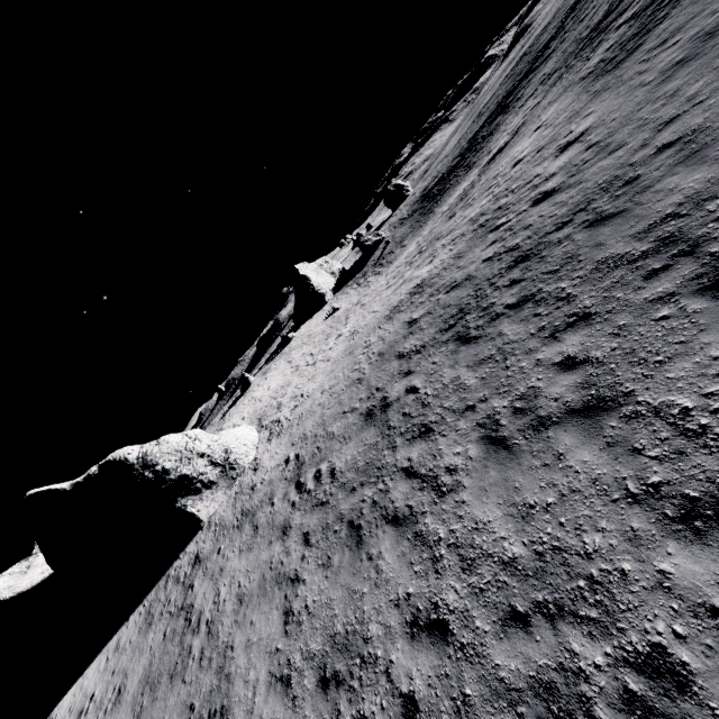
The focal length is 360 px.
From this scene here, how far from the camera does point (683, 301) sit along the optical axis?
17.4 ft

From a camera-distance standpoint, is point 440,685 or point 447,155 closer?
point 440,685

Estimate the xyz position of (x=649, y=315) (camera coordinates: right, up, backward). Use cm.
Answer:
(457, 70, -566)

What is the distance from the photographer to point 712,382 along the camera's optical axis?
4.35 m

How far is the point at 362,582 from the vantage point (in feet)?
23.9

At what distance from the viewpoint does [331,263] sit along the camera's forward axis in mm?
60531

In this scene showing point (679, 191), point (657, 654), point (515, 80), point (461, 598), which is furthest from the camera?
point (515, 80)

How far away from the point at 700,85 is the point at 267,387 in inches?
1311

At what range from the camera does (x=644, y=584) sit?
374cm

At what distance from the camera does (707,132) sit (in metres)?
7.09

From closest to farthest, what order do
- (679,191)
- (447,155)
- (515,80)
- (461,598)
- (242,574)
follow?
(461,598) → (679,191) → (242,574) → (515,80) → (447,155)

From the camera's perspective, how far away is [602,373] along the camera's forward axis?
572 cm

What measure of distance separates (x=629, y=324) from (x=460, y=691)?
19.2ft

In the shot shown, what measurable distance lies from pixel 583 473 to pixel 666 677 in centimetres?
220

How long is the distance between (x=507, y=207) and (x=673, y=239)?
9.45 meters

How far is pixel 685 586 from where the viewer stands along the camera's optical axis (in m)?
3.48

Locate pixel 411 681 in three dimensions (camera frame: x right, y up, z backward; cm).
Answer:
(75, -460, -514)

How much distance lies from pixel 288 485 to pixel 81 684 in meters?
12.7

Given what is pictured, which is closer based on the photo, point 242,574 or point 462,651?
point 462,651

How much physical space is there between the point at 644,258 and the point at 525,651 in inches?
257

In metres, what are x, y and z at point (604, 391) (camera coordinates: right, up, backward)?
(3.75, -0.49, -5.49)

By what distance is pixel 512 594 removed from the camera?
475cm
